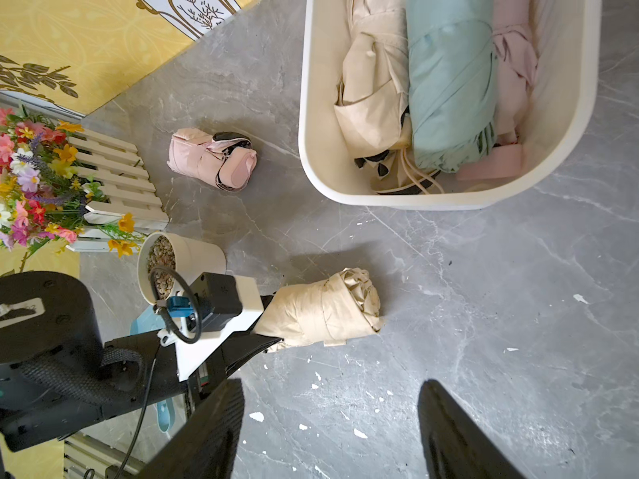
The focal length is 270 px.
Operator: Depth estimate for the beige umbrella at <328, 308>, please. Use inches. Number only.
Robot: 10.7
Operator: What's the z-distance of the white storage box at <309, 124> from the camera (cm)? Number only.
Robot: 20.3
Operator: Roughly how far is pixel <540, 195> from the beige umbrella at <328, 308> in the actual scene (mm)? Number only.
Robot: 217
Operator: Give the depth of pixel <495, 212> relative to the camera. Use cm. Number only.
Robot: 25.4
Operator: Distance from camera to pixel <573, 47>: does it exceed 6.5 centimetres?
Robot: yep
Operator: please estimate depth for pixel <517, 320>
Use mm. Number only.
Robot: 241
